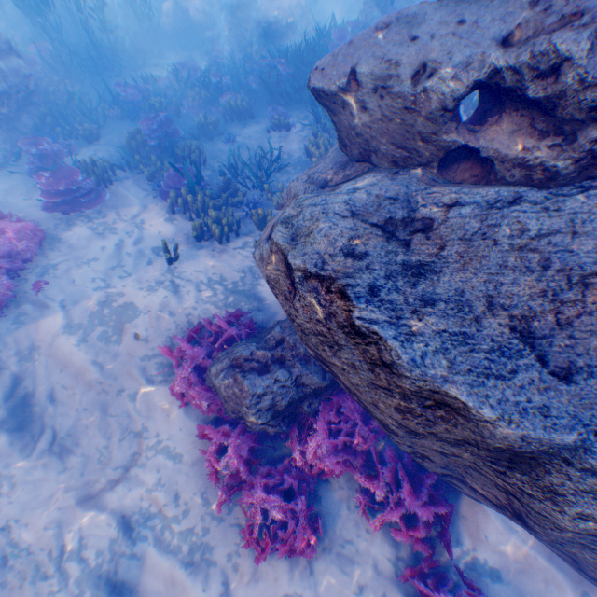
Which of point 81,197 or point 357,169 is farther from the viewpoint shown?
point 81,197

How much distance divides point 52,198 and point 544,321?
411 inches

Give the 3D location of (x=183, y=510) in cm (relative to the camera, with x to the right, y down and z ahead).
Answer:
(-192, 354, 498)

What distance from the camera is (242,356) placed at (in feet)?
16.3

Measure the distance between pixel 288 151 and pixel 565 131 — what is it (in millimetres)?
8390

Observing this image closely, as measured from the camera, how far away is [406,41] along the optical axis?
370 cm

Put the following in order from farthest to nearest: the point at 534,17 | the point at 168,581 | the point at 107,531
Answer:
the point at 107,531 → the point at 168,581 → the point at 534,17

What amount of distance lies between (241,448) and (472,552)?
154 inches

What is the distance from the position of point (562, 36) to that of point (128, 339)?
7.77 meters

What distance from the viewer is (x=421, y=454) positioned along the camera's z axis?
3.88m

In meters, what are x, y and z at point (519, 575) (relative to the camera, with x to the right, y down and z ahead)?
(3.28, 4.11, 4.43)

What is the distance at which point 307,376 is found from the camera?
464 centimetres

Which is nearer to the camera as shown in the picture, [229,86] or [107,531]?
[107,531]

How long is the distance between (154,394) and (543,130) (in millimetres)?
7144

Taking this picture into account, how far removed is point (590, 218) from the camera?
120 inches

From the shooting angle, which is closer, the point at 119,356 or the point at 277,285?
the point at 277,285

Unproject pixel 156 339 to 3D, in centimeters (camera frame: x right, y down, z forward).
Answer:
(-305, 87, 639)

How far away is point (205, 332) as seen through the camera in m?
6.13

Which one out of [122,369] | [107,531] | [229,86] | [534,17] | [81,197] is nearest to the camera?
[534,17]

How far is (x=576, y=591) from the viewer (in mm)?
4352

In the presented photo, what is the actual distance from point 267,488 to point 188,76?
600 inches

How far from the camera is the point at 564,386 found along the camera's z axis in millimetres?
2625

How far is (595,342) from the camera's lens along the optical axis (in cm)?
280
